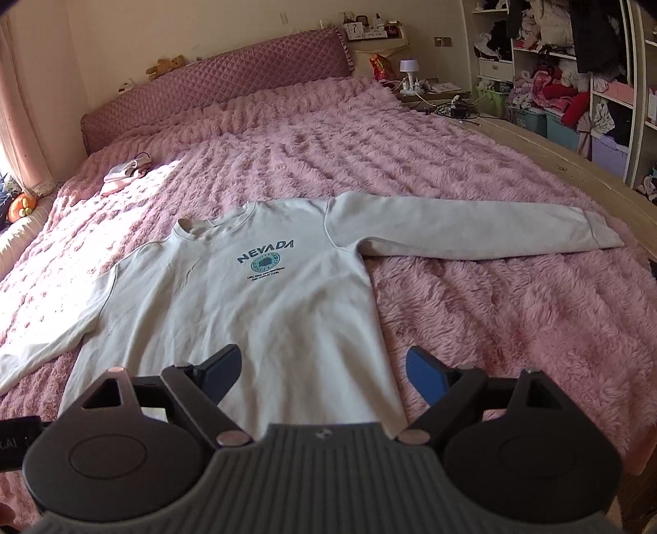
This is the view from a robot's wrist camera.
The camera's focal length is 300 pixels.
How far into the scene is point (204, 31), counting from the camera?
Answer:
166 cm
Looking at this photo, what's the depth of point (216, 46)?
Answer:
177 cm
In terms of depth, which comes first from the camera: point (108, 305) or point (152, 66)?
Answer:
point (108, 305)
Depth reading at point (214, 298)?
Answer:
44 cm
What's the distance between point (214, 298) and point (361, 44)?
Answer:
221 cm
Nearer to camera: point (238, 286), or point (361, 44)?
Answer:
point (238, 286)
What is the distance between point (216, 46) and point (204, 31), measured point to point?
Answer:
19 cm
